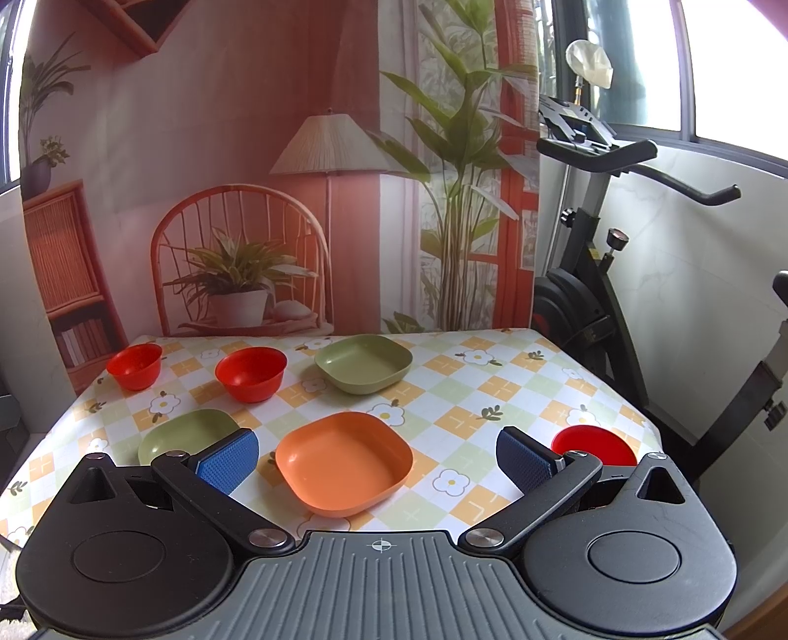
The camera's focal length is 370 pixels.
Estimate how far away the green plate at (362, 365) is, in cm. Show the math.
Physical span ≈ 14.5 cm
Edge pixels: (327, 376), (407, 349)
Span in pixels = sqrt((407 - 327)^2 + (376 - 349)^2) = 84 px
Distance from the camera = focal length * physical span / span in pixels = 370 * 14.5 / 84 = 63.9 cm
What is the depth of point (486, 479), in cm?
40.9
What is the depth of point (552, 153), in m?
0.586
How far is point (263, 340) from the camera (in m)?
0.745
